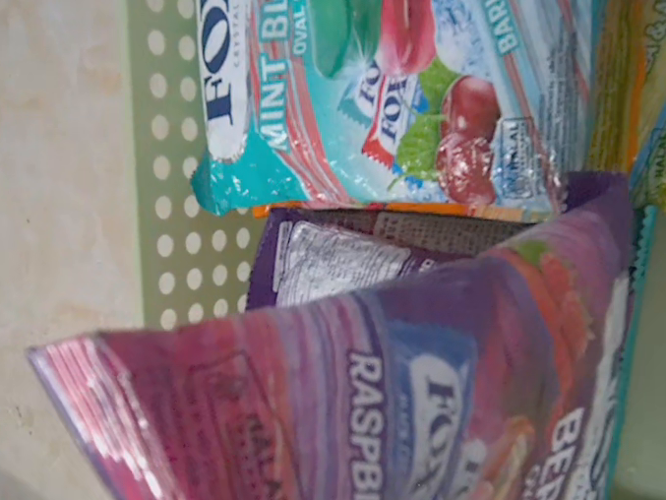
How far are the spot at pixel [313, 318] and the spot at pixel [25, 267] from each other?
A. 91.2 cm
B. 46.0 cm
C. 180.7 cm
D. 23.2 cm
B.

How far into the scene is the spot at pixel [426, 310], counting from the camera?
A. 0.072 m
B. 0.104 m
B.

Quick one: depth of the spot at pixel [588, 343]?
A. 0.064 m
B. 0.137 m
B.

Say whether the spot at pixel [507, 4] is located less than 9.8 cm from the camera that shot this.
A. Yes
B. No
B.

